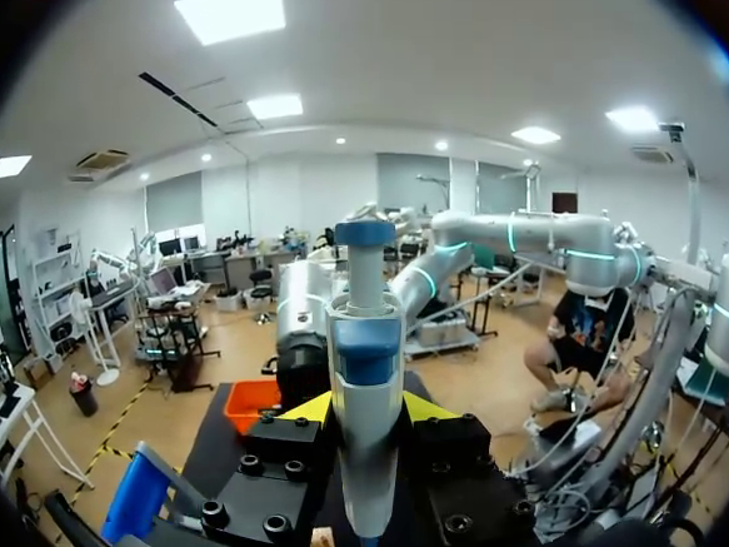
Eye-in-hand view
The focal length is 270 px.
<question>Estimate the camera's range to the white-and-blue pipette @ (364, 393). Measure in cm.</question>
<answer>7.9 cm</answer>
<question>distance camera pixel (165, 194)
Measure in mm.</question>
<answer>4540 mm</answer>
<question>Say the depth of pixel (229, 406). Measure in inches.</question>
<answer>22.0 in</answer>
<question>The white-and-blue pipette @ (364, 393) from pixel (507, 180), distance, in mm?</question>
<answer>7171 mm</answer>
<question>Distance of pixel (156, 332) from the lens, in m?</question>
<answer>1.576 m</answer>
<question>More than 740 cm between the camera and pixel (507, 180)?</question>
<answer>no</answer>
